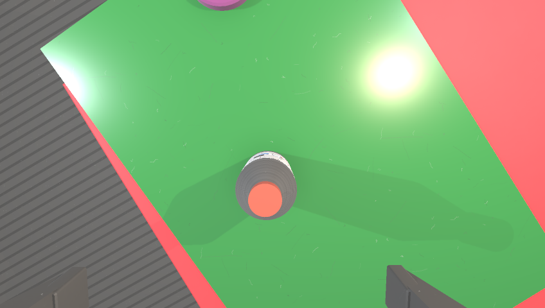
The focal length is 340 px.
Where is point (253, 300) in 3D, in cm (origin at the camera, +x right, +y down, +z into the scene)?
(-2.6, 20.3, 47.1)

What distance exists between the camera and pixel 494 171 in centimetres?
45.4

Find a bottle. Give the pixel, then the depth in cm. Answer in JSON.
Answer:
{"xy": [266, 188], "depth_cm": 29.9}

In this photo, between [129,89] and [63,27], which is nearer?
[129,89]

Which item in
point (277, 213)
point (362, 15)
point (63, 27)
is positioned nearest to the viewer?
point (277, 213)

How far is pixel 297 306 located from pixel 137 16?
44.2 cm

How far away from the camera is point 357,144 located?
0.451 metres

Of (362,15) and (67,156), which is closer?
(362,15)

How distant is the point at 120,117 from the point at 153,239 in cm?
100.6

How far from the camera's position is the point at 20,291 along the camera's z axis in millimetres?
1359

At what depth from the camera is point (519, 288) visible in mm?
469

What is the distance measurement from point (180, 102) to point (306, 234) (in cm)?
24.5

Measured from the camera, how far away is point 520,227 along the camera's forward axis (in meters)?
0.461

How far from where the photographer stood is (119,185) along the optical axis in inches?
51.94

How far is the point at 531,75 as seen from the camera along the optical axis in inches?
17.53

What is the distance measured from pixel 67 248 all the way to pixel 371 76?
138.3 cm

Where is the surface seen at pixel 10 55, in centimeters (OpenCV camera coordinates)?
(-98.2, -37.0, 127.6)

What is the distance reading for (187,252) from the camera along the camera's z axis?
46.5cm
